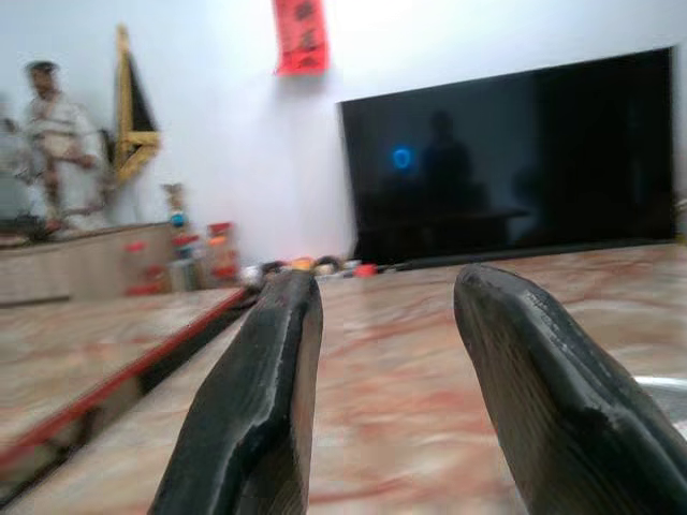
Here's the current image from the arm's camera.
Tell me how far into the scene the spot at (476, 340) sits, measured from the camera. Measure in m. Answer in JSON.

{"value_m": 0.093}

Which is nearer to us in this shot, the spot at (278, 284) or the spot at (123, 495)? Answer in JSON.

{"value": "spot at (278, 284)"}

how far away is the spot at (258, 333) from the camera in this shot
Measure in m. Answer in JSON.

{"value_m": 0.070}

